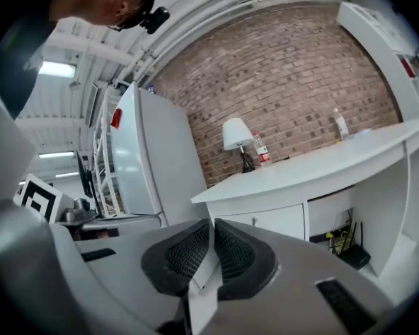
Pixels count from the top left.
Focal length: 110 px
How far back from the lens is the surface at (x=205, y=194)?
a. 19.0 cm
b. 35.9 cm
b
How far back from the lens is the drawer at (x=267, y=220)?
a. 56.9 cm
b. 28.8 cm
b
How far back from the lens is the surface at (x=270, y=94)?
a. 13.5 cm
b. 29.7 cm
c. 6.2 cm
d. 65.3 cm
d
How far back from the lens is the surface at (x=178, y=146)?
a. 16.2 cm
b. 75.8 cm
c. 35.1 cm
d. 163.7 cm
b
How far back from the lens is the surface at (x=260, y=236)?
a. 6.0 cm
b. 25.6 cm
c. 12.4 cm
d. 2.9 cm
a
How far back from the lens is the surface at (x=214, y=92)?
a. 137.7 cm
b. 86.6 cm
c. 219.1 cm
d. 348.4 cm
b
